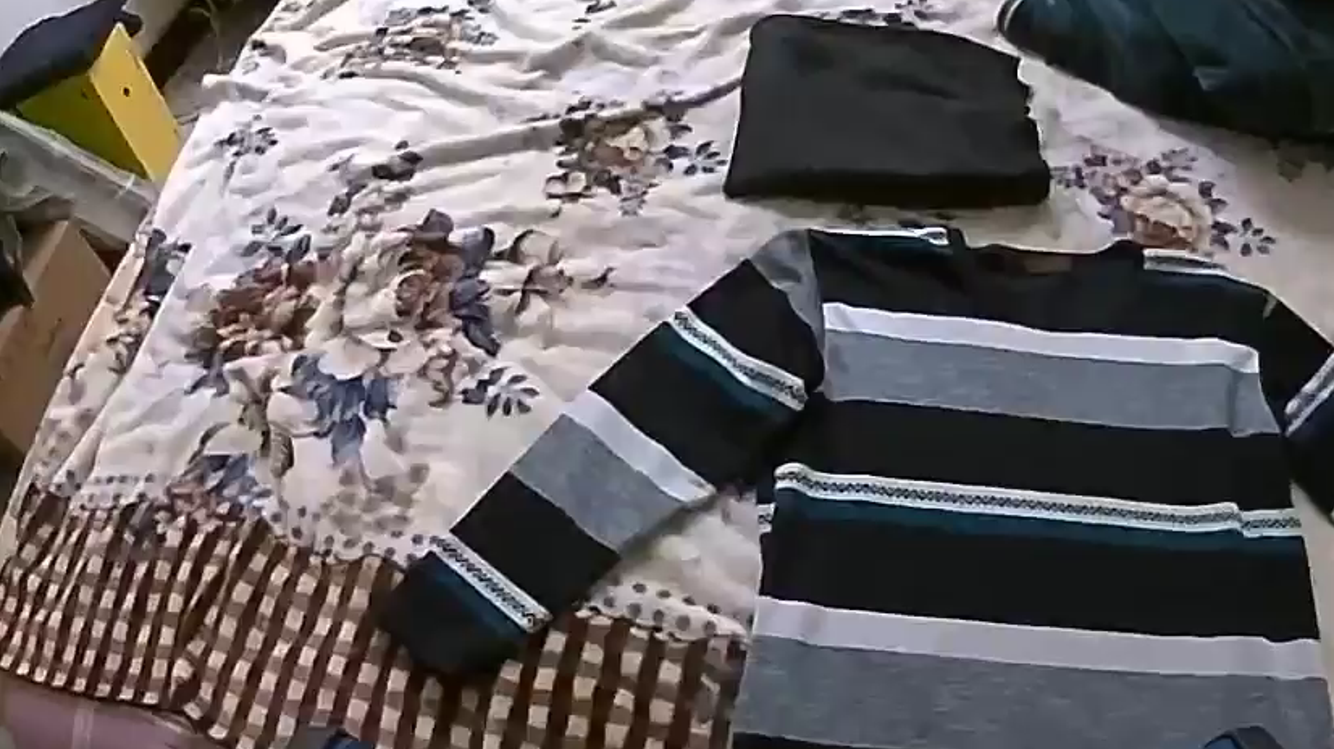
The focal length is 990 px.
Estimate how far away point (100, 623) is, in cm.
68.7
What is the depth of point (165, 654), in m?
0.674
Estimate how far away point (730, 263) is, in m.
0.856
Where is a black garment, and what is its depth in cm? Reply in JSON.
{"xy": [874, 115], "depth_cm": 92.1}
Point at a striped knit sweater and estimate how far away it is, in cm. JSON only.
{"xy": [1036, 567], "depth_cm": 68.6}
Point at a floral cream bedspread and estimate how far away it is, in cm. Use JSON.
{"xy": [444, 188], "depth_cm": 93.0}
